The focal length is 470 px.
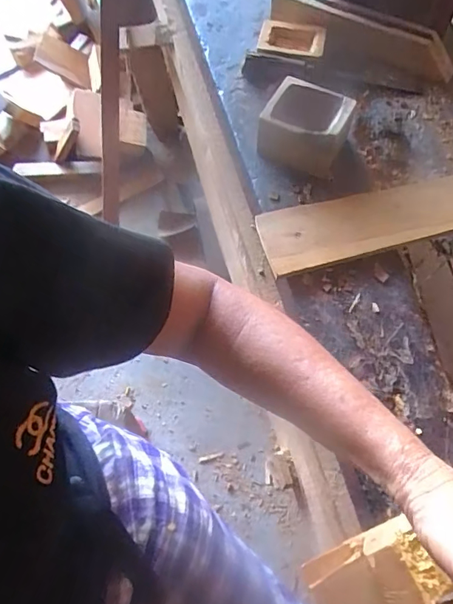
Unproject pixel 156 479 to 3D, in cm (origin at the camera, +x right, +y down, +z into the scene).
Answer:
(-7.3, 18.6, 49.7)

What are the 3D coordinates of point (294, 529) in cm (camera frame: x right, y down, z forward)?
(15.3, 51.0, 105.9)

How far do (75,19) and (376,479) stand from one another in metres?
2.086

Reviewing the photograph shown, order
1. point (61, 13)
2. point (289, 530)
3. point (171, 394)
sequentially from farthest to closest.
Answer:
point (61, 13)
point (171, 394)
point (289, 530)

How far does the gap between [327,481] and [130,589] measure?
23.1 centimetres

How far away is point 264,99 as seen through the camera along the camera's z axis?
0.699 meters

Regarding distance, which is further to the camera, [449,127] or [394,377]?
[449,127]

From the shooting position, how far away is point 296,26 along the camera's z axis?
0.721 metres

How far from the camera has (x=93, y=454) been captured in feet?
1.398

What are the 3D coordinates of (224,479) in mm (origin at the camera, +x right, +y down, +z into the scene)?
(-4, 414, 1101)

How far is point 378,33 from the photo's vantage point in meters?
0.724

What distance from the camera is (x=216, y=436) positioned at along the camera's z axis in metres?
1.137

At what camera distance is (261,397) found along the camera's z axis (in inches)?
14.32

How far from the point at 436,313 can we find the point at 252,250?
51.7 centimetres

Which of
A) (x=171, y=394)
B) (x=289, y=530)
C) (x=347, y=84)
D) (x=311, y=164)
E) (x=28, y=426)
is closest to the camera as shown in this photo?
(x=28, y=426)

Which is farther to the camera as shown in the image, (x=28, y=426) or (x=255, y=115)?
(x=255, y=115)

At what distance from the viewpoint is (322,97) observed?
24.22 inches

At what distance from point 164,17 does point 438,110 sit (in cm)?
56.1

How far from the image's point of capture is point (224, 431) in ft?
3.736

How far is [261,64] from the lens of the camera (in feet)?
2.374

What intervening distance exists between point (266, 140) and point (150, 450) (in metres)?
0.423

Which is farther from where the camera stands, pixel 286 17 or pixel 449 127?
pixel 286 17

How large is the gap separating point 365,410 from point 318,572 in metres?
0.194
